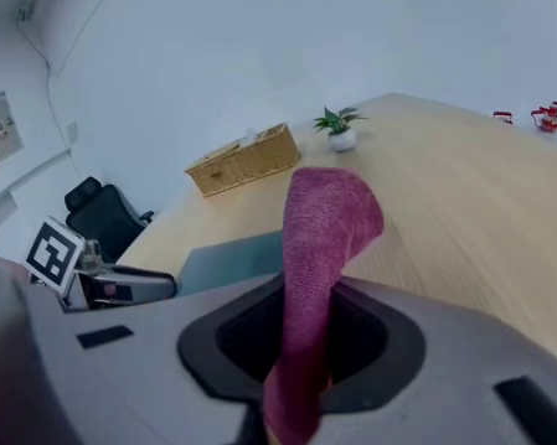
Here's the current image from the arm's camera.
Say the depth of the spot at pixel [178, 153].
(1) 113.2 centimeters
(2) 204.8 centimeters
1

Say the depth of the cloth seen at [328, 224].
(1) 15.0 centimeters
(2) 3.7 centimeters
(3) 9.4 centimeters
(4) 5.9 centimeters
3

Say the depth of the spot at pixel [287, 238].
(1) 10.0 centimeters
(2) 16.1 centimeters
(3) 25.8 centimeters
1

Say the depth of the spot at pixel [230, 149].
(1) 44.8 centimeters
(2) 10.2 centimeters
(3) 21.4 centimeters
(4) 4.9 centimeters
1

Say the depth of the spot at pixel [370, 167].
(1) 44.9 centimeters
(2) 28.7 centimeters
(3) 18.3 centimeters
2

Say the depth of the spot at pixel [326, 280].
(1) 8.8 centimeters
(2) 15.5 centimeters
1

